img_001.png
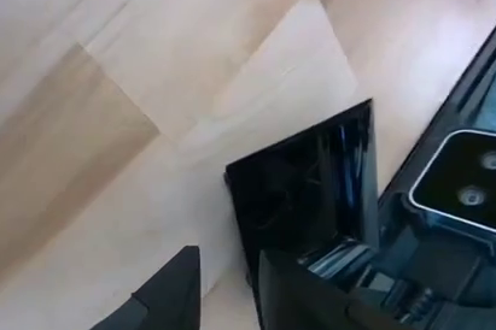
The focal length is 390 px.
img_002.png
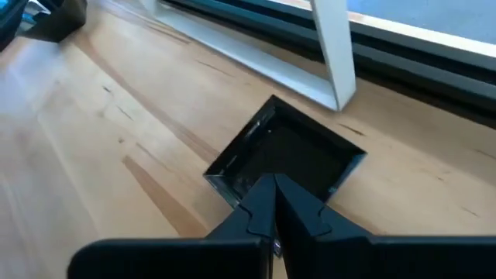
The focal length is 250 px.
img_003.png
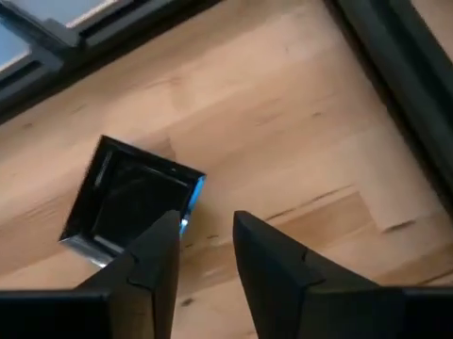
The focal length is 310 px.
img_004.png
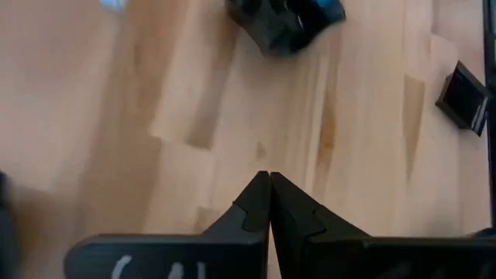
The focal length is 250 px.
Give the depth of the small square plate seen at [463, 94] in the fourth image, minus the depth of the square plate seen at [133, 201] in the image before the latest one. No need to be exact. 11 cm
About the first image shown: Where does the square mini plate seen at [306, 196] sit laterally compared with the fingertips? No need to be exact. right 3 cm
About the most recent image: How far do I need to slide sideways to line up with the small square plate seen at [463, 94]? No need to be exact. right 23 cm
